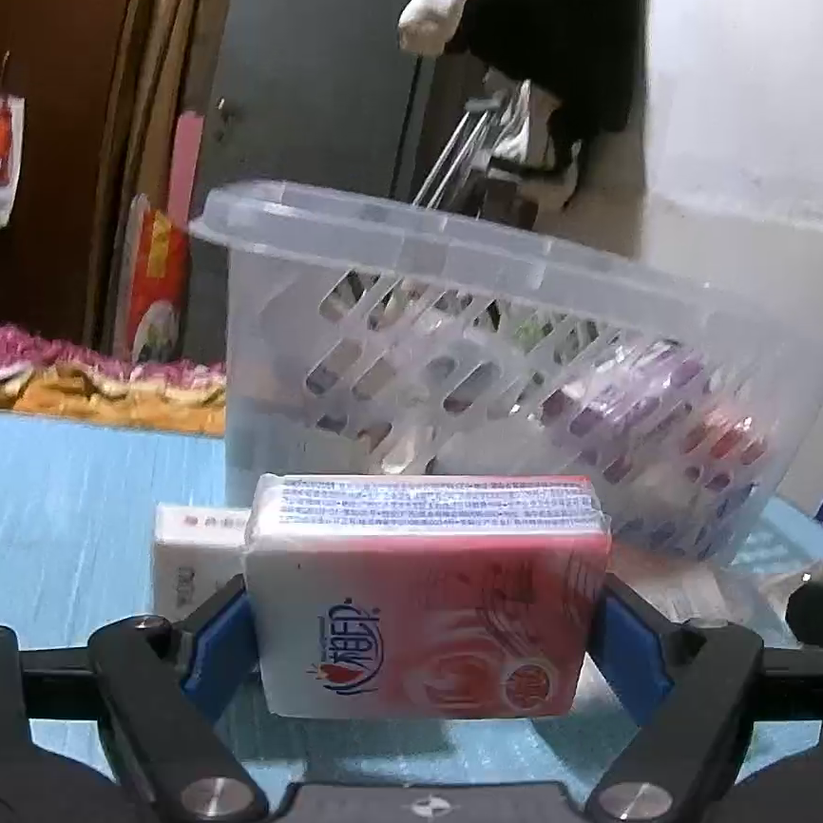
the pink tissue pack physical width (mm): 66
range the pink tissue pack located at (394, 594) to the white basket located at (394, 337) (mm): 125
